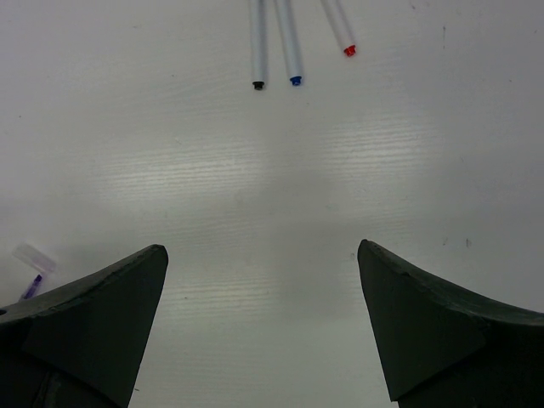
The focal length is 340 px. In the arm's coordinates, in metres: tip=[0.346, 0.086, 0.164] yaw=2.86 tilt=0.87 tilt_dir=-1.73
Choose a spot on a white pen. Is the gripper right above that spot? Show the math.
White pen: at (290, 36)
Spot straight below the gripper: (291, 227)
Gap right in the image: about 0.002 m
Gap up in the image: about 0.155 m
Image right, in the arm's axes = (cos(yaw), sin(yaw)) = (cos(2.86), sin(2.86)) = (-0.961, 0.278)
Image up, in the arm's axes = (-sin(yaw), cos(yaw)) = (-0.278, -0.961)
Move = gap right * image right + gap up * image up = 0.002 * (-0.961, 0.278) + 0.155 * (-0.278, -0.961) = (-0.045, -0.148) m
Goal = tip + move = (0.346, 0.086) + (-0.045, -0.148) = (0.301, -0.062) m
Distance to move = sqrt((-0.045)^2 + (-0.148)^2) = 0.155 m
Lined up (within 0.02 m)? 0.155 >= 0.02, so no
